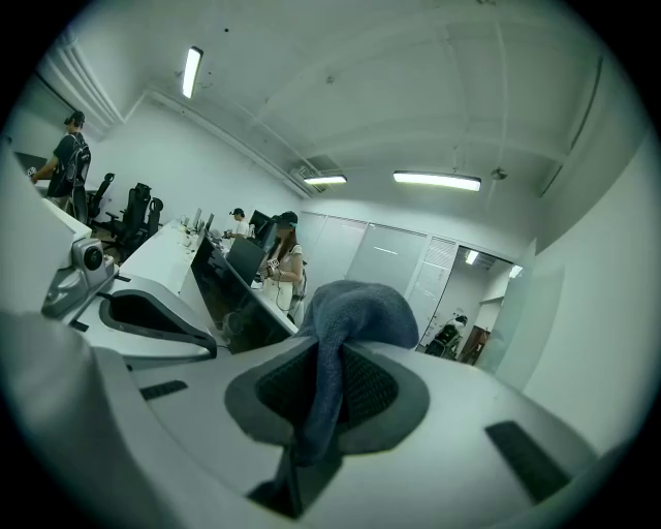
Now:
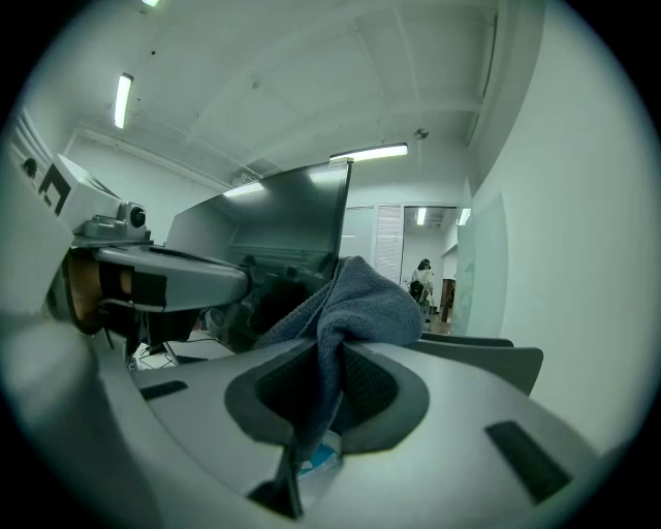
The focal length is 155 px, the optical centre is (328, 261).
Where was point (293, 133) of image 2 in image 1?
[361, 138]
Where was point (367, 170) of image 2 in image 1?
[430, 197]
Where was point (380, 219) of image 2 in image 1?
[430, 250]
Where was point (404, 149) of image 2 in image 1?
[476, 185]
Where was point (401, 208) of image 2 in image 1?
[455, 245]
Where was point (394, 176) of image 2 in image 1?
[457, 209]
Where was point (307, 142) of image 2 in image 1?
[373, 149]
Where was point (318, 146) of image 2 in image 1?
[384, 156]
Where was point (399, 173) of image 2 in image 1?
[463, 207]
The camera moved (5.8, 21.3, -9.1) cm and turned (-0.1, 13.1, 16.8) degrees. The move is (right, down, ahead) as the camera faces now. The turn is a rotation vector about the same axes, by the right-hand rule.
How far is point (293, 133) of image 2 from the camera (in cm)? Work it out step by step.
Same point in image 1: (361, 138)
Lens distortion: too large to triangulate
Depth ≈ 243.2 cm
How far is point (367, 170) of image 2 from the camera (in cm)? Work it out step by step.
Same point in image 1: (430, 197)
Lens distortion: too large to triangulate
Depth ≈ 284.2 cm
